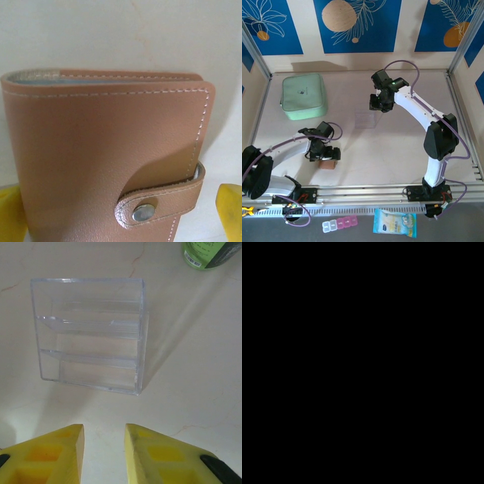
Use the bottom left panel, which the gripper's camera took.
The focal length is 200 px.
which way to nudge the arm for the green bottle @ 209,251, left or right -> right
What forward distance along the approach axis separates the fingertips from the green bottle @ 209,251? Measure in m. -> 0.098
